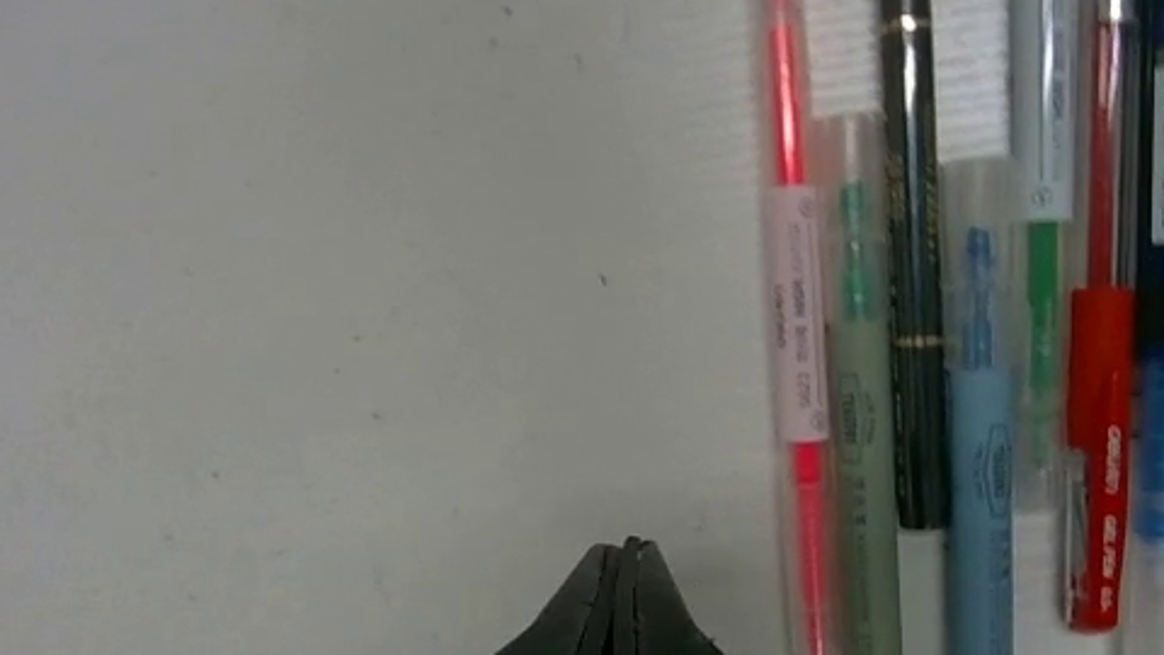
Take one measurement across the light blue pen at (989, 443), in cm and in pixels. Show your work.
Physical size ≈ 1.1 cm
Edges: (952, 444), (1013, 443)
Size in the image = √((1013 - 952)² + (444 - 443)²) = 61 px
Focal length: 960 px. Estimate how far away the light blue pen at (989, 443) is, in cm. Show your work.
Distance = focal length × physical size / size in the image = 960 × 1.1 / 61 = 17.3 cm
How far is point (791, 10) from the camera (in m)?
0.182
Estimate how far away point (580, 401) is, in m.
0.203
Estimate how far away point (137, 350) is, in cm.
22.5
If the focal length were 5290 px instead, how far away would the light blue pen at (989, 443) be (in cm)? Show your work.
Distance = focal length × physical size / size in the image = 5290 × 1.1 / 61 = 95.4 cm
